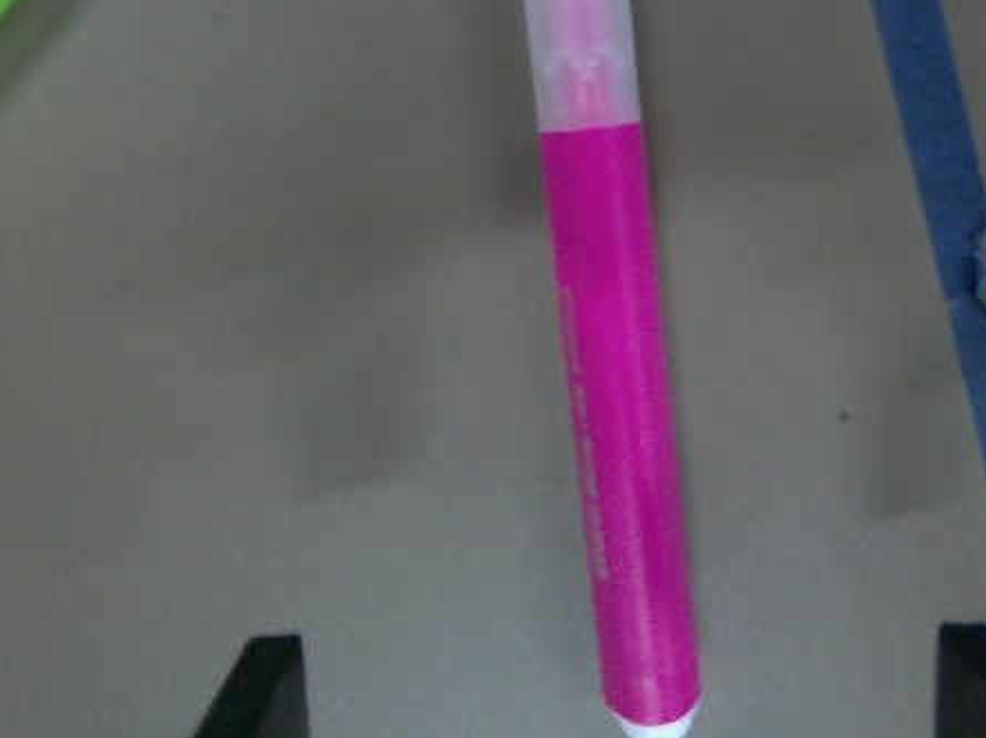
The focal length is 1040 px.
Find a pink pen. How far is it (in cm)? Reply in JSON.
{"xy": [614, 415], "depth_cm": 15.6}
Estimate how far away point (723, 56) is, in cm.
15.9
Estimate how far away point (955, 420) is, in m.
0.166
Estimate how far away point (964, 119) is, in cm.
15.9
